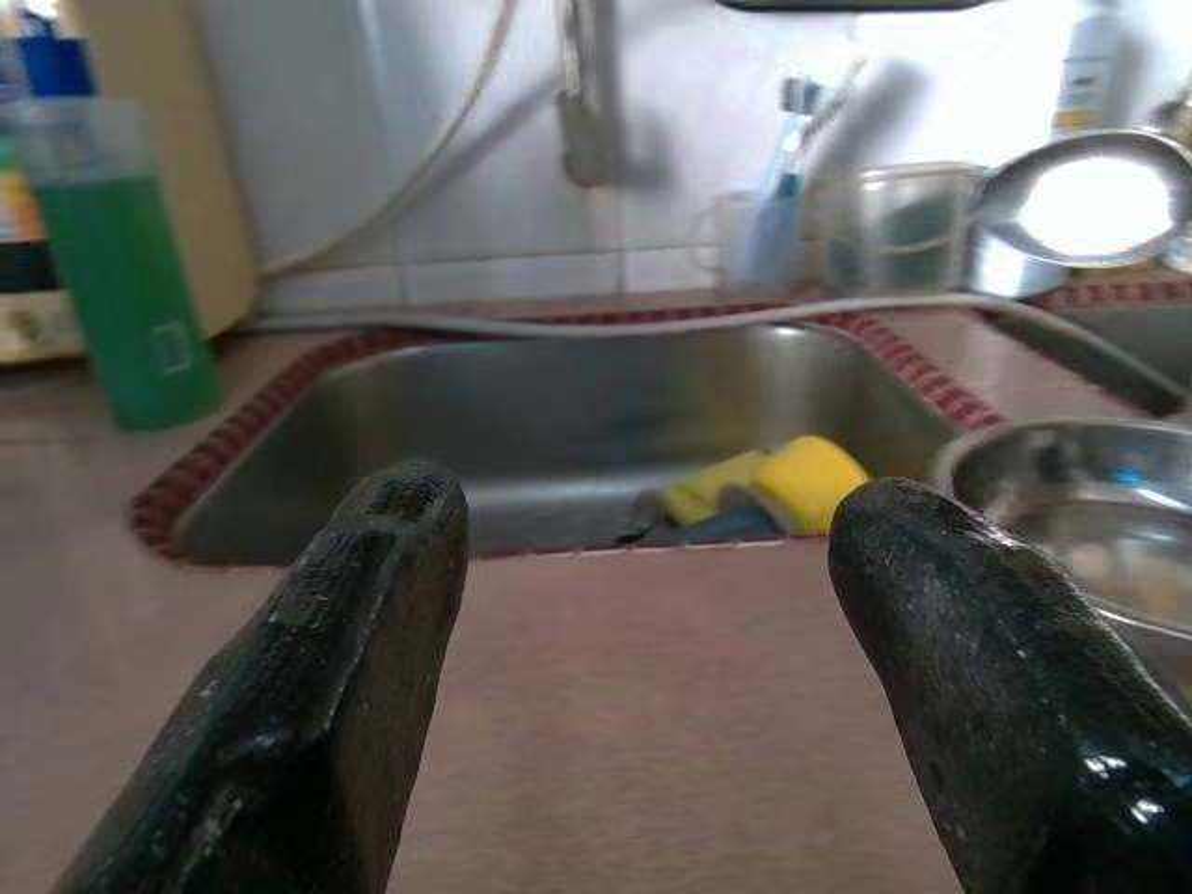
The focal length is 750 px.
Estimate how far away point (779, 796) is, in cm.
17.9
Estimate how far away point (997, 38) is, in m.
0.53
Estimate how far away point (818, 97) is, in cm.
52.0
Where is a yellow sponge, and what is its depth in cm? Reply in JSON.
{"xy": [805, 475], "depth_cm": 46.3}
